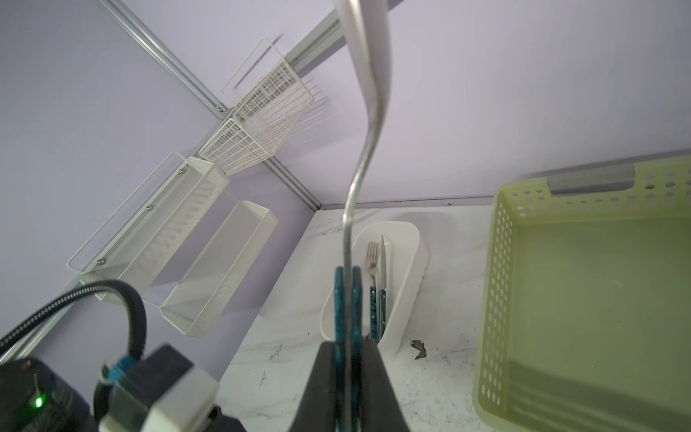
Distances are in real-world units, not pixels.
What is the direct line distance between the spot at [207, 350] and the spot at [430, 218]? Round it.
27 inches
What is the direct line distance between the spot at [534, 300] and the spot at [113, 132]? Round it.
35 inches
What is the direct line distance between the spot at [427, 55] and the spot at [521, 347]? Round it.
15 inches
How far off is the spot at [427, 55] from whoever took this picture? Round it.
14 inches
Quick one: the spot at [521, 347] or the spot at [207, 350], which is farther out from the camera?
the spot at [207, 350]
